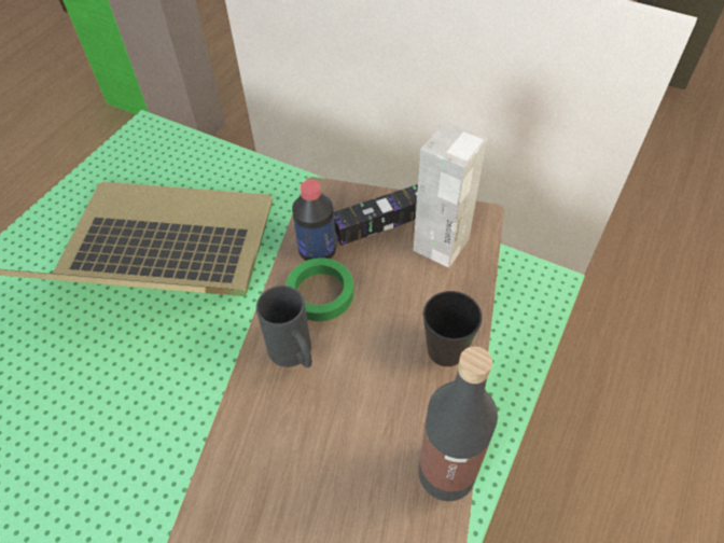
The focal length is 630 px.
Q1. Tell me if the cup at pixel (450, 323) is beyond 40 cm from the camera.
1: No
2: Yes
A1. 2

Q2. Is distance camera to the surface at (300, 350) smaller than 200 cm?
1: No
2: Yes
A2. 2

Q3. In this picture, how far from the camera is the mug at pixel (287, 334)?
1: 85 cm
2: 182 cm
3: 387 cm
4: 825 cm
A3. 1

